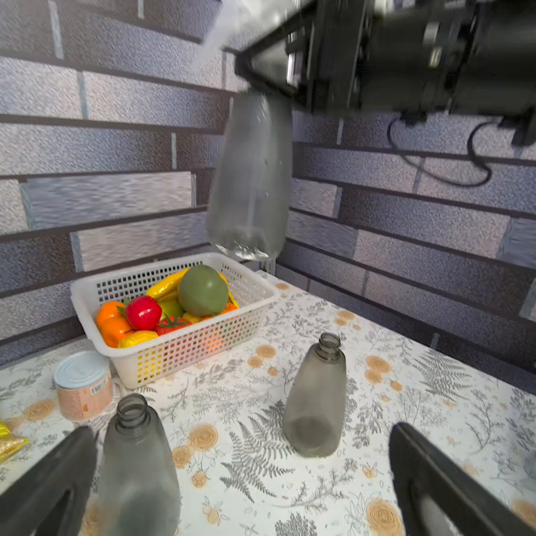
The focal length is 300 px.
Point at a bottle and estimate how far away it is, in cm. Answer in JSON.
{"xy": [312, 419], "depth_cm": 39.4}
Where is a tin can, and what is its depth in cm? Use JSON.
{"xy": [80, 376], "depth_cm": 43.2}
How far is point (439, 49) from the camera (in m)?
0.17
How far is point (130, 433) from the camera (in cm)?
26.5
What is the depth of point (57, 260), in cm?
57.9
